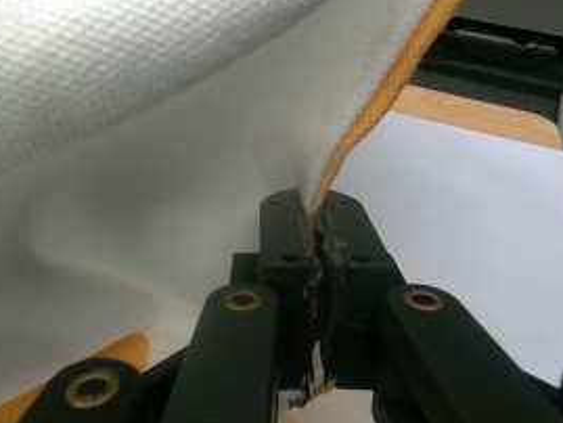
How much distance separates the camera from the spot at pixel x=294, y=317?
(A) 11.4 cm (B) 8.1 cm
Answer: B
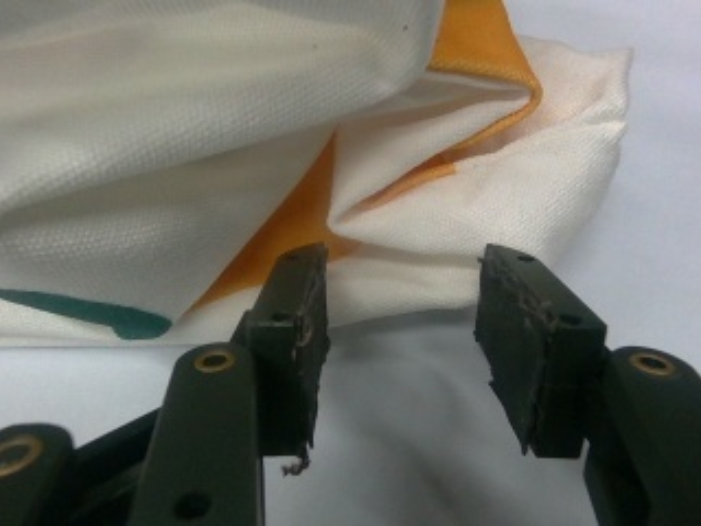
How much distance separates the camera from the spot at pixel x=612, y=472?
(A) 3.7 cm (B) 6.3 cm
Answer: B
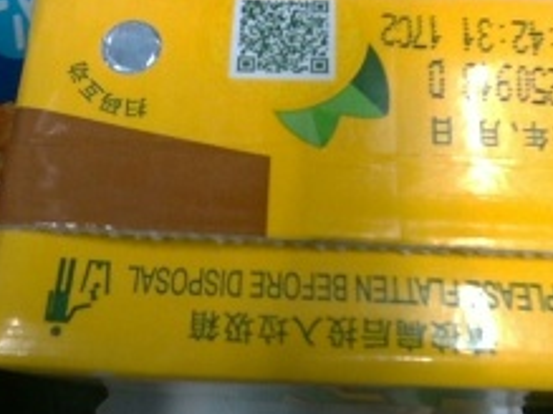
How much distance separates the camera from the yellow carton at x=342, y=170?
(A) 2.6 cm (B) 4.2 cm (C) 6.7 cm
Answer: C
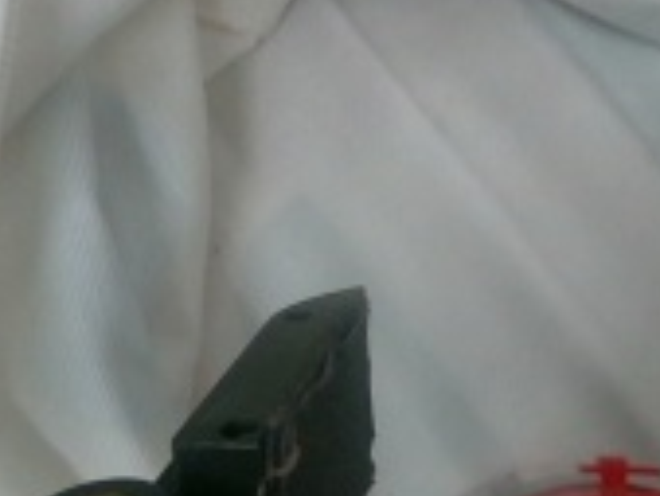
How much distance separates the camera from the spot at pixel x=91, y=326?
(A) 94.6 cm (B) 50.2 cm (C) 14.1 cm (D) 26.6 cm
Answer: C
